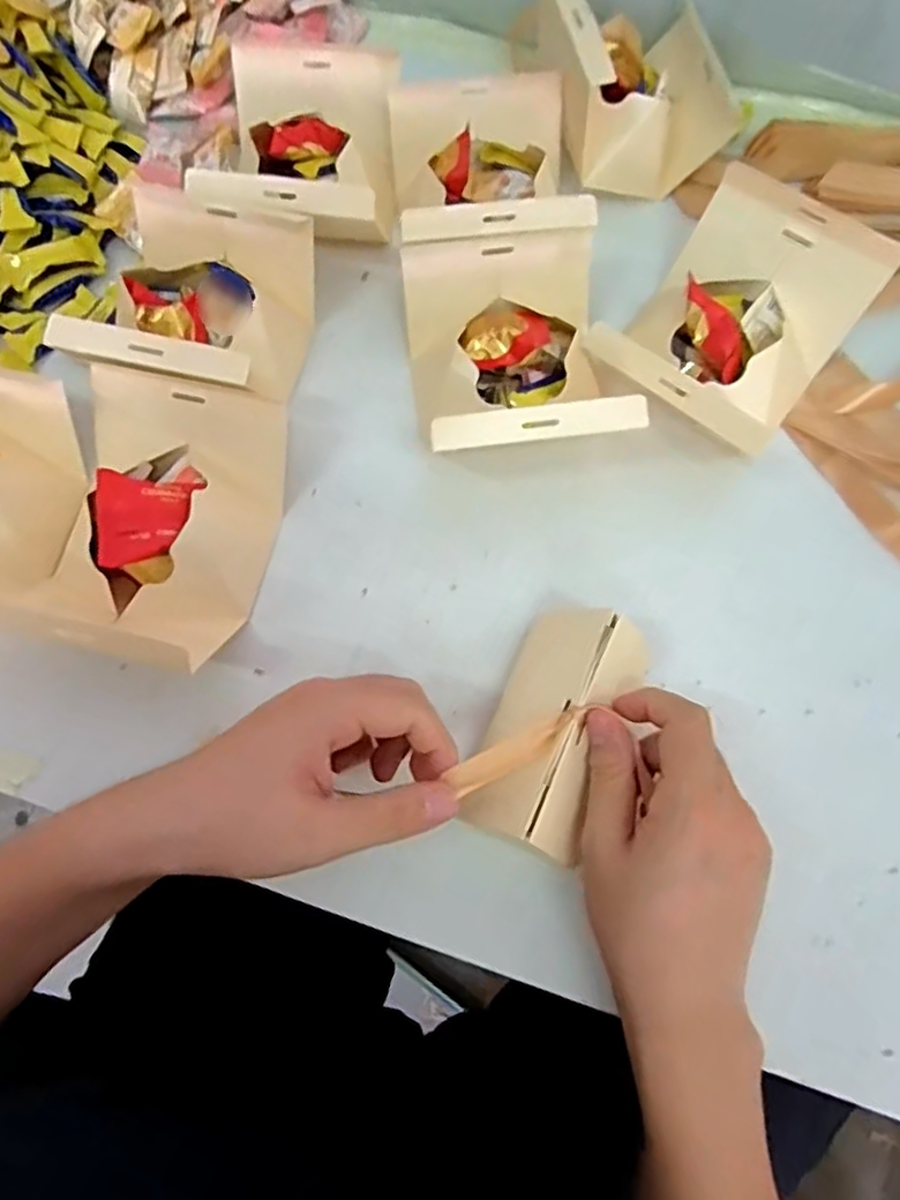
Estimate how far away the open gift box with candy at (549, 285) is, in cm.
46.2
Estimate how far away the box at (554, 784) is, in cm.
37.6
